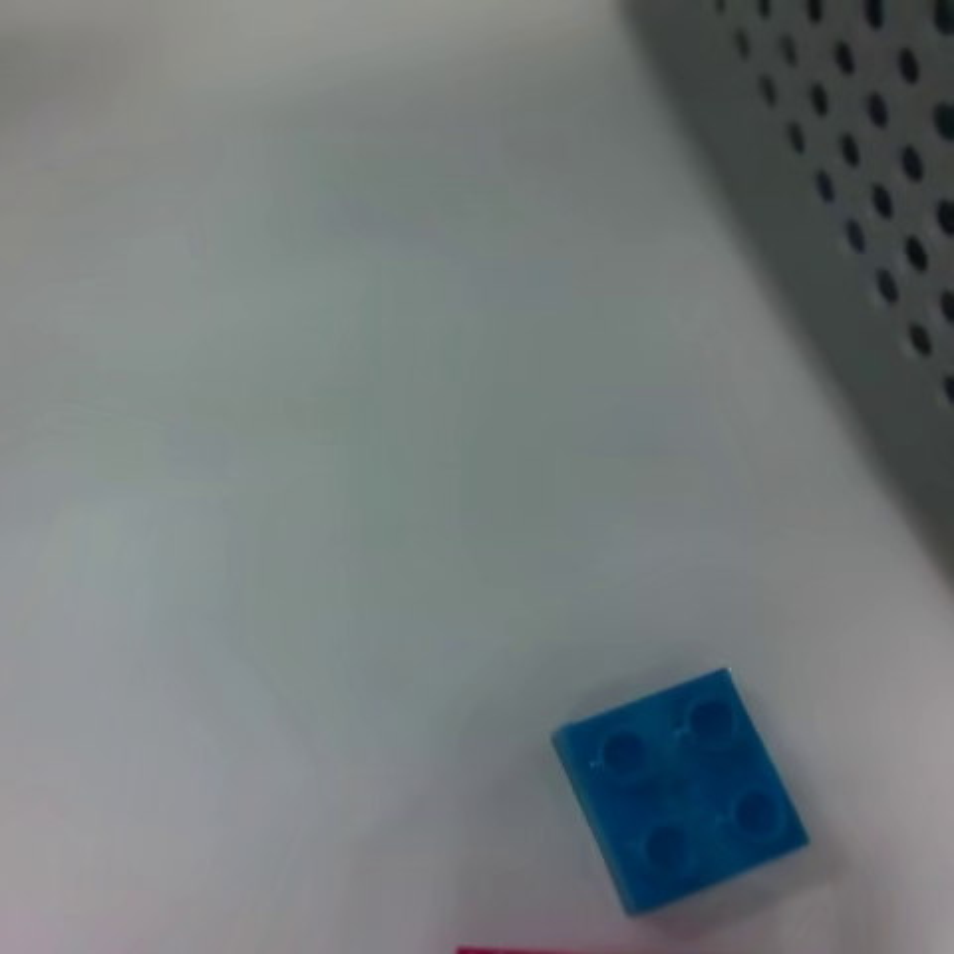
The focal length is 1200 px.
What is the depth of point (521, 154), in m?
0.256
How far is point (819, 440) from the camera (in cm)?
23.5
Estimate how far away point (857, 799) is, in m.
0.214
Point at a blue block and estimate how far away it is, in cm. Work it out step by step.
Location: (682, 795)
Edges: (591, 825), (764, 751)
Span in pixels = √((764 - 591)² + (825 - 751)²) = 188 px
Actual span ≈ 3.2 cm
Distance = focal length · actual span / span in pixels = 1200 · 3.2 / 188 = 20.4 cm
